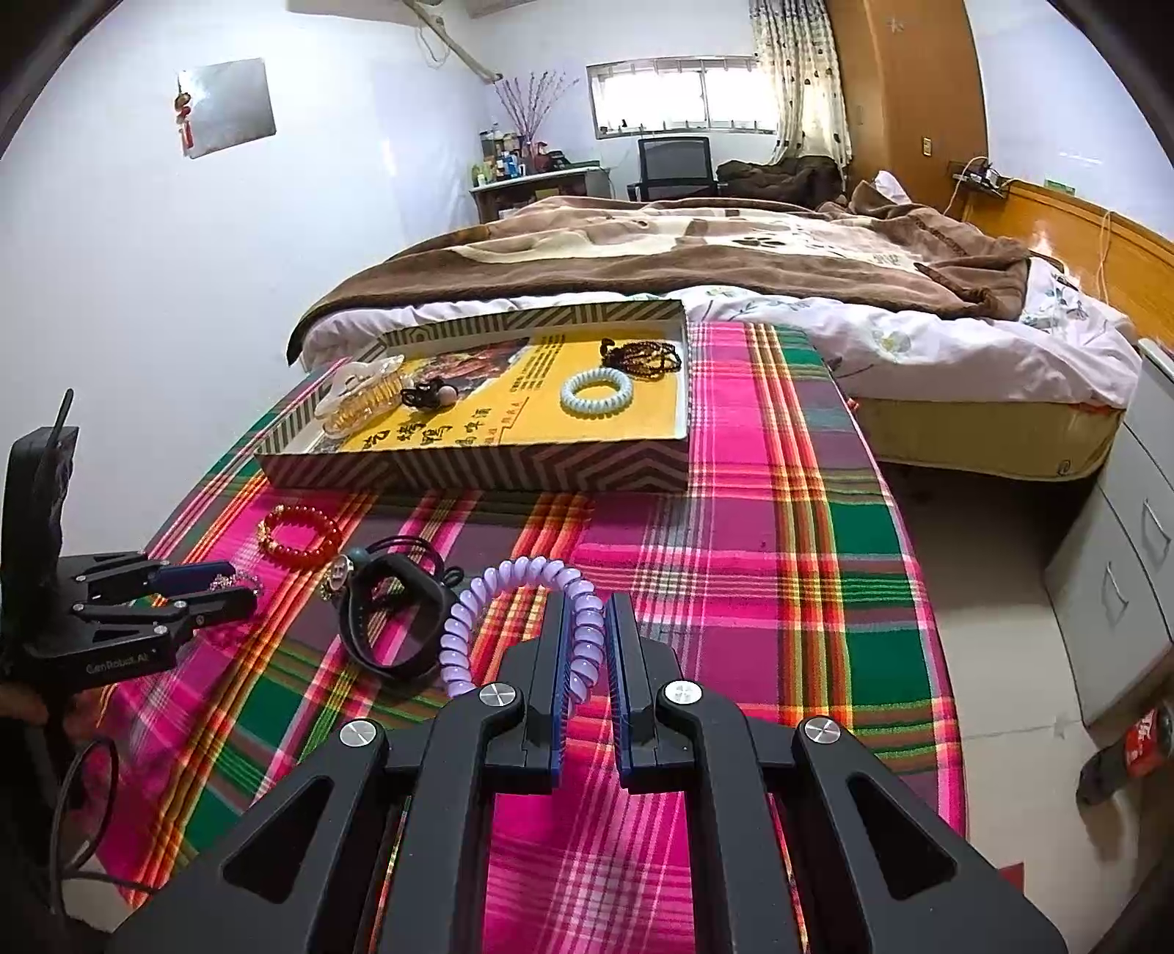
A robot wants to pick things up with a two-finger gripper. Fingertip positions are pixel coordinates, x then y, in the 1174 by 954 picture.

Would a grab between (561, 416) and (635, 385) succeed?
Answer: Yes

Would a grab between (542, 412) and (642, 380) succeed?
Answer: Yes

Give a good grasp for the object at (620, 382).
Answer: [[546, 405], [647, 391]]

